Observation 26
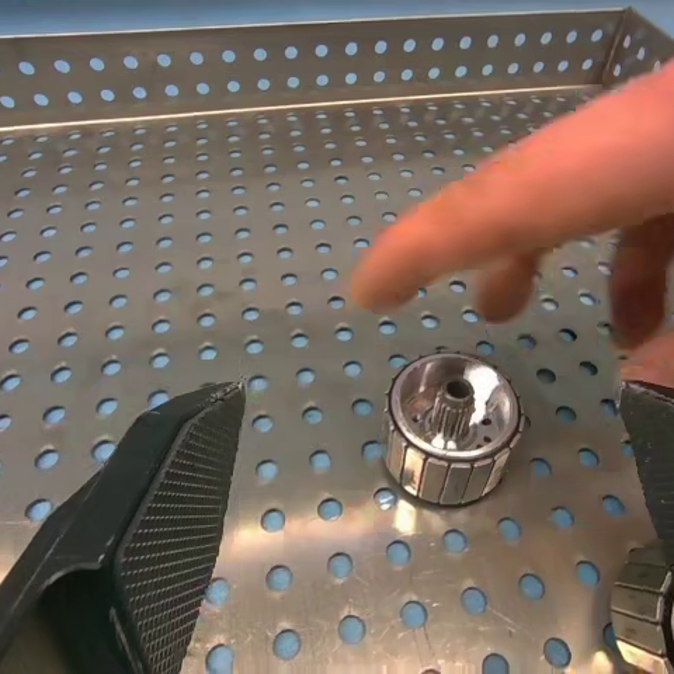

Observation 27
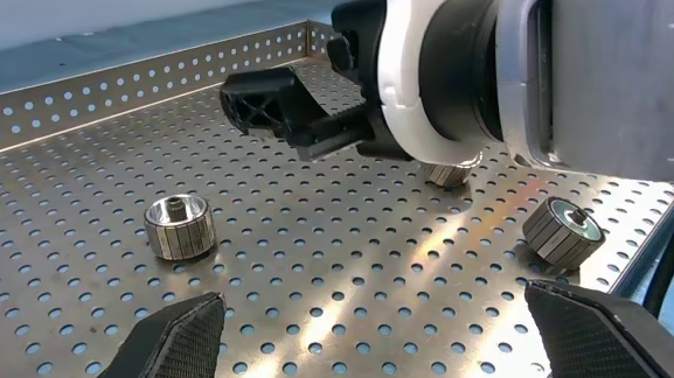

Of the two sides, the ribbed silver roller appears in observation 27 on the left.
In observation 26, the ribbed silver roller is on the right.
